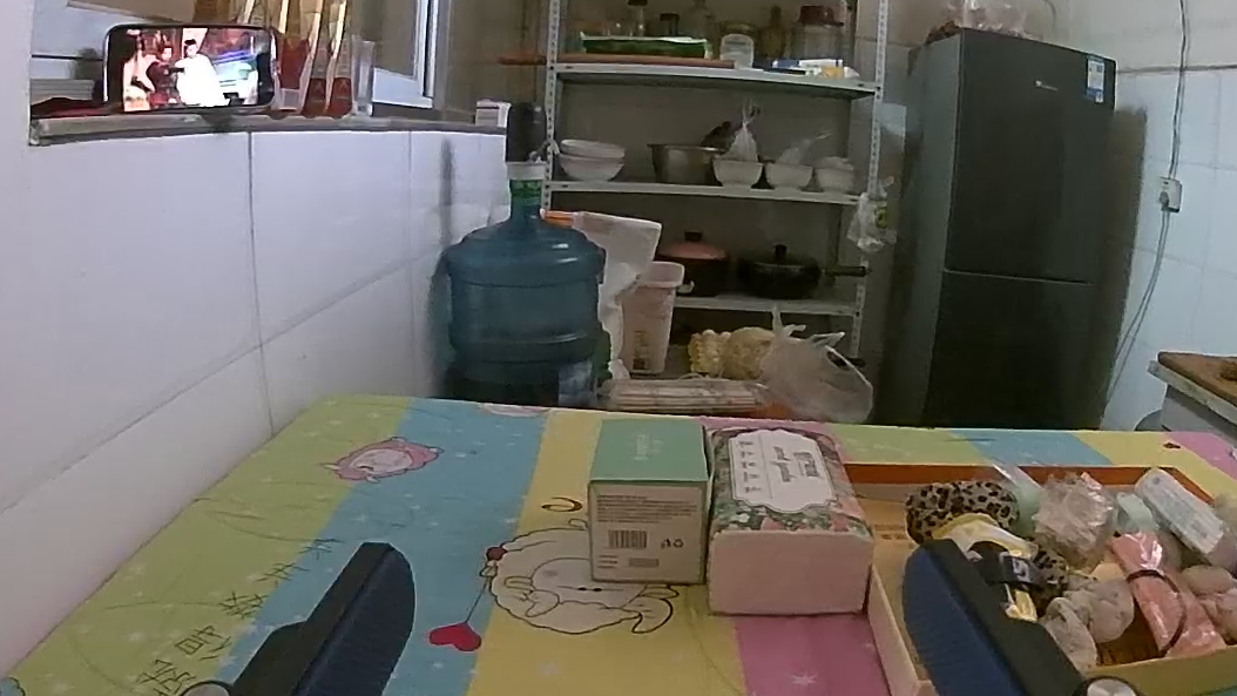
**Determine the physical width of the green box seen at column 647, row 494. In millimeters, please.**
approximately 64 mm

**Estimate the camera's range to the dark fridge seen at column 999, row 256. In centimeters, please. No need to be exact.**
approximately 197 cm

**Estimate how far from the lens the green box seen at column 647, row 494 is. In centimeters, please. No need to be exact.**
approximately 38 cm

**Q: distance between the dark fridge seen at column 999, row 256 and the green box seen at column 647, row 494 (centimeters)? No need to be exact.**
approximately 192 cm

